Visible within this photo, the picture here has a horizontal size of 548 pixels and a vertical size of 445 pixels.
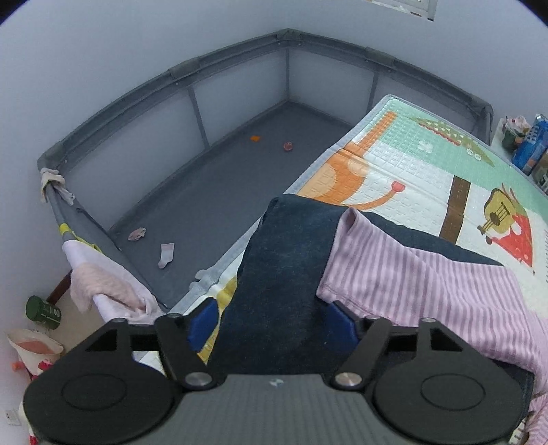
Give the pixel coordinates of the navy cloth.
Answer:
(284, 274)

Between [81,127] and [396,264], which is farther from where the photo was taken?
[81,127]

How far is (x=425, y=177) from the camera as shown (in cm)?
35.5

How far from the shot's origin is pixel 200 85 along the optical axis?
1.073m

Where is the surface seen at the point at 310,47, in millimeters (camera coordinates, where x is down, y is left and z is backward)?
(-1151, -206, -1217)

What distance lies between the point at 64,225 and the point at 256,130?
1309 mm

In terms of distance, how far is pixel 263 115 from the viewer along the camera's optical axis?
1.569m

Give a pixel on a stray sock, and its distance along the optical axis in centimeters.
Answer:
[166, 255], 110.5 centimeters

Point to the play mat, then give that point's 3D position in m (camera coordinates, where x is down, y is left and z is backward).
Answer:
[411, 164], at (-0.124, -0.224, -0.371)

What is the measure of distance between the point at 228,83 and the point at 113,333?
4.736 feet

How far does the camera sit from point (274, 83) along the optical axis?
4.834 ft

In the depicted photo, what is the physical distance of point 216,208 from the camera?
4.028 feet

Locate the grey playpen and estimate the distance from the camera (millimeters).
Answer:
[206, 103], 1184 millimeters

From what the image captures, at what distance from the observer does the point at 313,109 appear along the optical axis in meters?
1.583

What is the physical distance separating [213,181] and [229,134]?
0.368 m

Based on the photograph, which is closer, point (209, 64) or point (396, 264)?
point (396, 264)

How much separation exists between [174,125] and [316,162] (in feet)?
3.429

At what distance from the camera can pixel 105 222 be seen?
1.098 meters

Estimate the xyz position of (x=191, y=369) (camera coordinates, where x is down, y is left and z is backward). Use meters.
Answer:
(0.036, 0.023, -0.062)

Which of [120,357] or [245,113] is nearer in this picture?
[120,357]

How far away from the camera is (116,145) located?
3.026 feet
